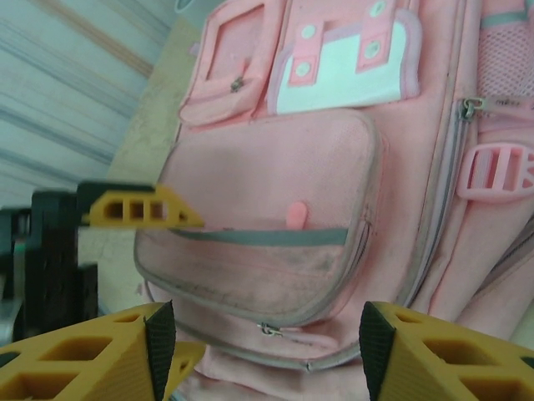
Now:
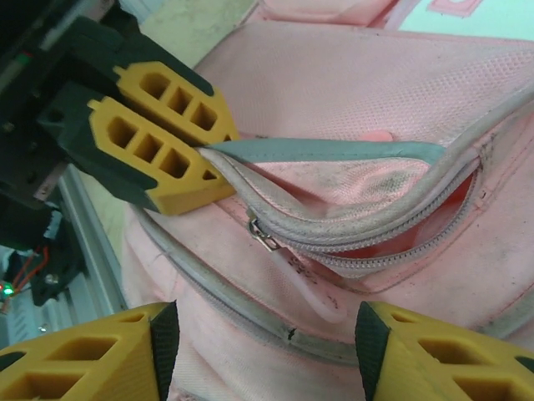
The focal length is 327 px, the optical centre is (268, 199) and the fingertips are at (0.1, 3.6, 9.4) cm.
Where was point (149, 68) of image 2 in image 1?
[104, 199]
